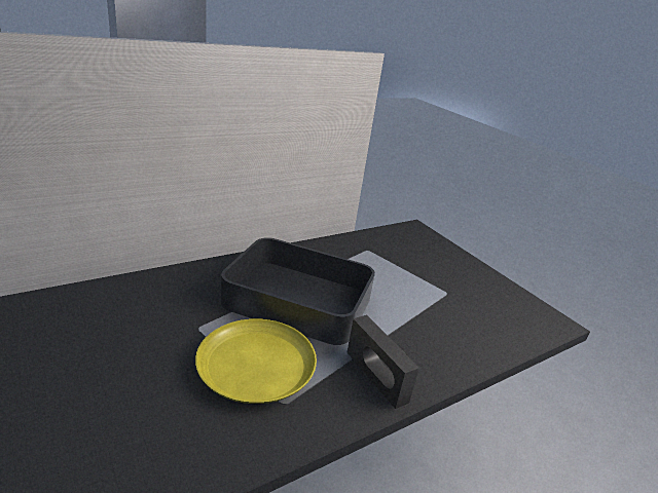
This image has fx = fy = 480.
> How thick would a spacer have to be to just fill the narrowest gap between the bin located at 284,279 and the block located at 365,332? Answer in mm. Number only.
21
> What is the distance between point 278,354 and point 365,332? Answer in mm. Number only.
156
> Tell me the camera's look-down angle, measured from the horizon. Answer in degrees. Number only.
29
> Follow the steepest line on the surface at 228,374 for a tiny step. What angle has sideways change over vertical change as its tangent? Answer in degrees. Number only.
90
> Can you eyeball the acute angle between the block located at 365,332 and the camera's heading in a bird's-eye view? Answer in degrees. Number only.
35
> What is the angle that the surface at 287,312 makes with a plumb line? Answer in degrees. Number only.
0
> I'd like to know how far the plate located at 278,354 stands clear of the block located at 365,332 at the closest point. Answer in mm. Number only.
64
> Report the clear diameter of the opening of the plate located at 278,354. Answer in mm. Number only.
190
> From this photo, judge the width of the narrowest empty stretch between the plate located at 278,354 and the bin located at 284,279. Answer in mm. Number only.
10
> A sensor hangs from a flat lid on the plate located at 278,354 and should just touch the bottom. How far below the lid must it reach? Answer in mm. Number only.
17
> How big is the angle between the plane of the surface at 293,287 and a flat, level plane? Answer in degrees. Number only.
0
